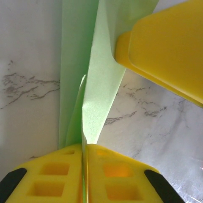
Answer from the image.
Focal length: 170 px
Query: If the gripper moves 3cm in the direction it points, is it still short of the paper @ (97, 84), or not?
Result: no
